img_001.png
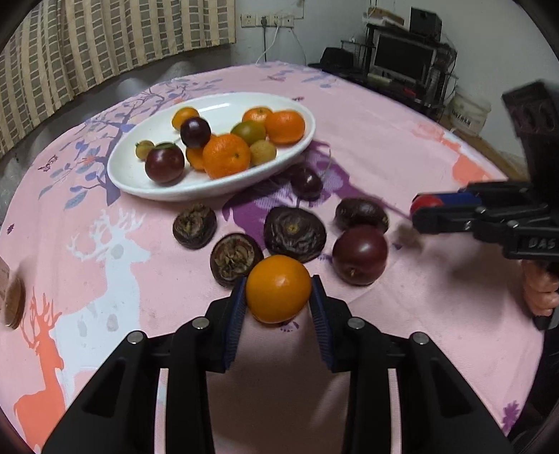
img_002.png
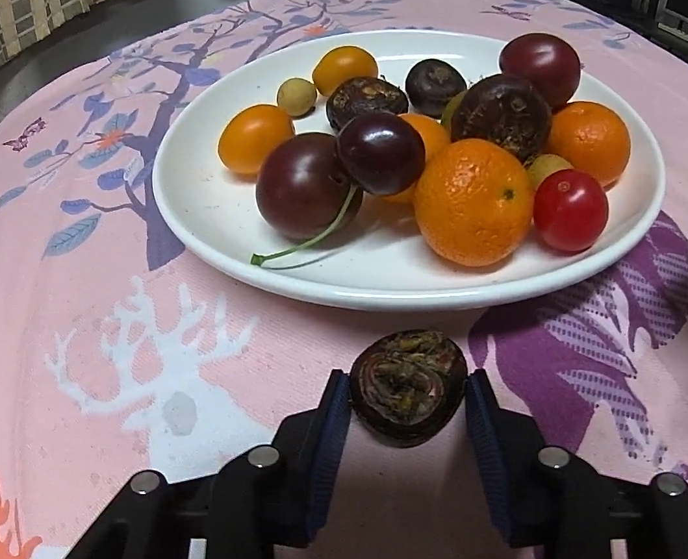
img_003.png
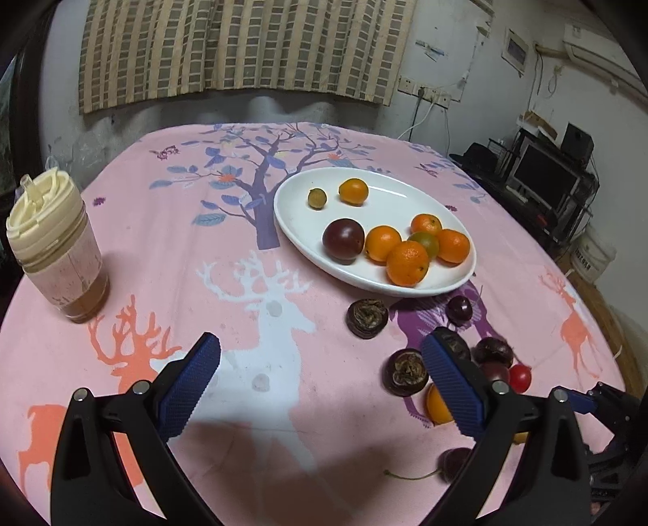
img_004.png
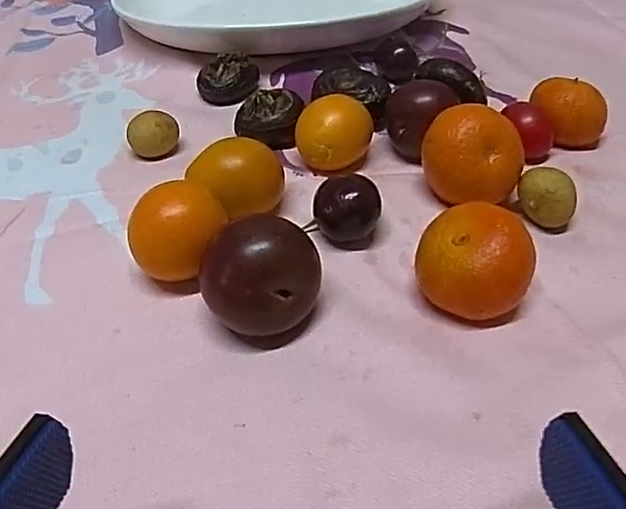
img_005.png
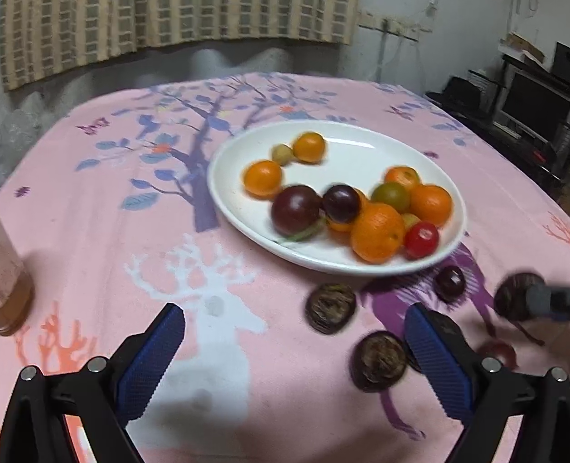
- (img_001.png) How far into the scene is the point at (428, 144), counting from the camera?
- About 11 inches
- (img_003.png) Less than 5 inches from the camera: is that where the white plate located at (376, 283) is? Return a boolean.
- False
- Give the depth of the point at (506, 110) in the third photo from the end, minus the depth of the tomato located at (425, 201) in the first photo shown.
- 35 inches
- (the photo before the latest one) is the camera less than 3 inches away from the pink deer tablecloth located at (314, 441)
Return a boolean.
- False
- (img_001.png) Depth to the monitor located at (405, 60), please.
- About 37 inches
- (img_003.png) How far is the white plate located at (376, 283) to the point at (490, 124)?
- About 64 inches
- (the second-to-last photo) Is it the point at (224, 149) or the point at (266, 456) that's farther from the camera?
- The point at (224, 149)
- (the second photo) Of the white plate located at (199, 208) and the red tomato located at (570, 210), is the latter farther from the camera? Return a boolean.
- False
